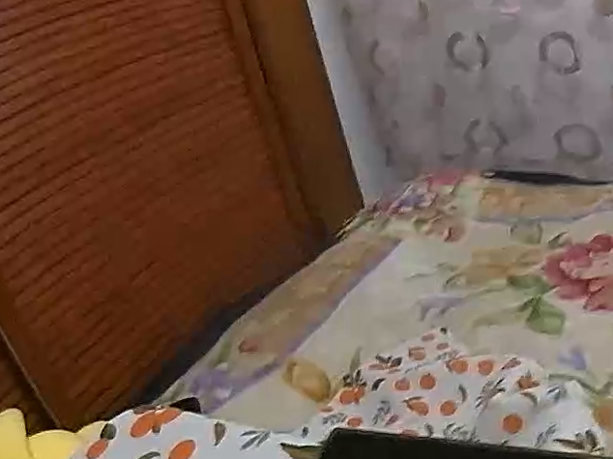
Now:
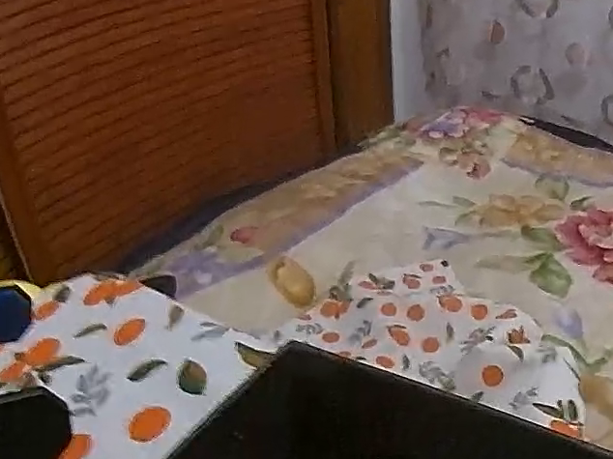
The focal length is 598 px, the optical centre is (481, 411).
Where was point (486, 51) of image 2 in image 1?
[434, 114]
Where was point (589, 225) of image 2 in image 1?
[569, 260]
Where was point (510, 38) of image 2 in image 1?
[452, 96]
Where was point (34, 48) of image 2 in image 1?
[13, 210]
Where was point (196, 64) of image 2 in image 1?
[167, 193]
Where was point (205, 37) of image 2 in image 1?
[169, 166]
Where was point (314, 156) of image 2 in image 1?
[298, 255]
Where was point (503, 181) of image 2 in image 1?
[480, 238]
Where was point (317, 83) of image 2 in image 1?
[284, 186]
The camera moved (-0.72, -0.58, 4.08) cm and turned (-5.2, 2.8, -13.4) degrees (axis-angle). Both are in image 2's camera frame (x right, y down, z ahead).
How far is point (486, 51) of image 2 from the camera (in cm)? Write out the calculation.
Same point in image 1: (434, 114)
Lens distortion: too large to triangulate
Depth ≈ 180.6 cm
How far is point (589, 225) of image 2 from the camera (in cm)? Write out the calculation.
Same point in image 1: (569, 260)
Lens distortion: too large to triangulate
Depth ≈ 96.5 cm
